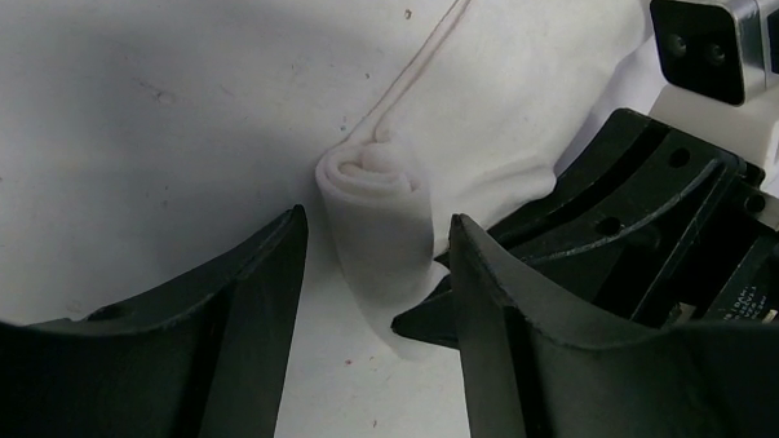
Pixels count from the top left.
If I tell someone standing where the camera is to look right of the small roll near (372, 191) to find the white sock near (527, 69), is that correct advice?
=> yes
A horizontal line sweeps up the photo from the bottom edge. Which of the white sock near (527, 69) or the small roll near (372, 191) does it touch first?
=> the small roll
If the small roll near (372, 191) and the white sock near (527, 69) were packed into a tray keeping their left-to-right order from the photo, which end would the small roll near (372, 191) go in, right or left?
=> left
